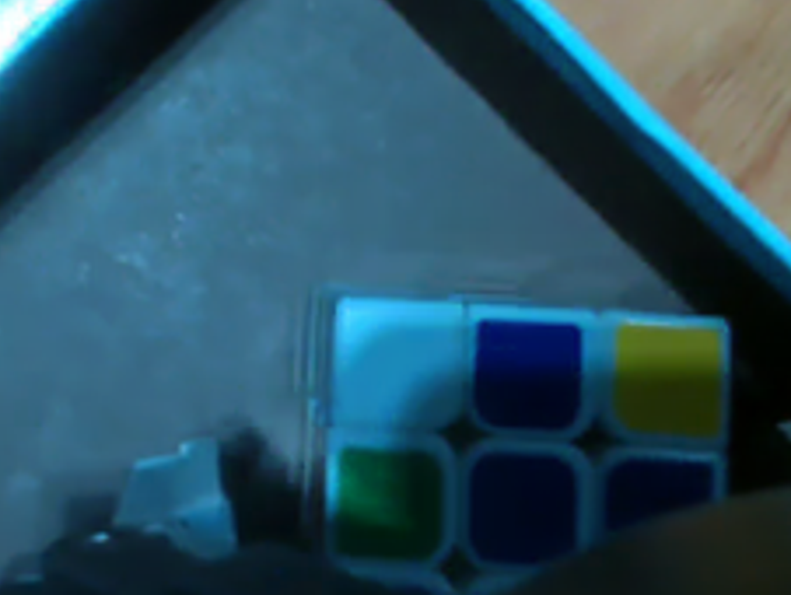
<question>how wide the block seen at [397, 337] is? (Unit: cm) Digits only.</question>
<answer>1.9</answer>
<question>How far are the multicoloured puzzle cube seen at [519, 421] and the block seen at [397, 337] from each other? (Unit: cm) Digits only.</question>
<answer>2.0</answer>
